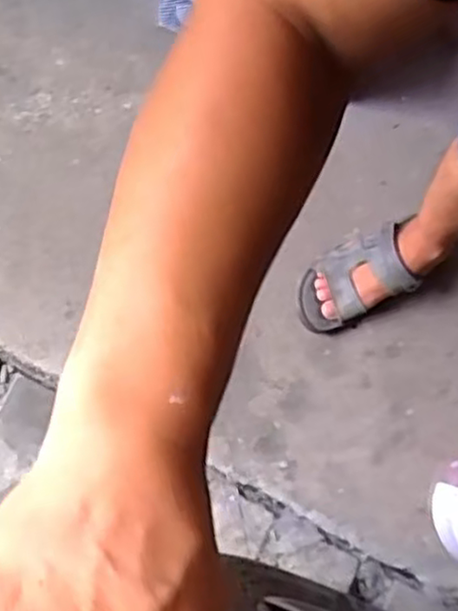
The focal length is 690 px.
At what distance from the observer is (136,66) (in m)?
1.14

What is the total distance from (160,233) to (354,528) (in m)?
0.89

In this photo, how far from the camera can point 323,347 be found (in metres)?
1.07

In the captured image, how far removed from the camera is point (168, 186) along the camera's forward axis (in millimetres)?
270

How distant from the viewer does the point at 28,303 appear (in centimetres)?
104.3

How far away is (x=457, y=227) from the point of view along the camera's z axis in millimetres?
962

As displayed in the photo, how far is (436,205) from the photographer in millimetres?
928

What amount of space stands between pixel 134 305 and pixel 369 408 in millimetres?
874

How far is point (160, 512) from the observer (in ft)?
0.77

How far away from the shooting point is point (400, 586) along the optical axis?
1.10m

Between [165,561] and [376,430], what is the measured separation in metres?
0.90

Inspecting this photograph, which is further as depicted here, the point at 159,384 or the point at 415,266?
the point at 415,266

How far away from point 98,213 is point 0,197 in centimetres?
15.9

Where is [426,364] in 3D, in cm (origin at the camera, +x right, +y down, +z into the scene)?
(28.8, 8.1, 112.0)

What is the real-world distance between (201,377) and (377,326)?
873 mm

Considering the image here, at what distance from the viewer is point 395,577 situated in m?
1.10

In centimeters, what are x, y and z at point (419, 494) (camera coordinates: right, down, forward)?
(25.9, 25.6, 108.1)

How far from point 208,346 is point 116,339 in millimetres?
34

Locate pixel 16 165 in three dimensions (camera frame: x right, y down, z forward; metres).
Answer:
(-0.341, -0.224, 1.068)
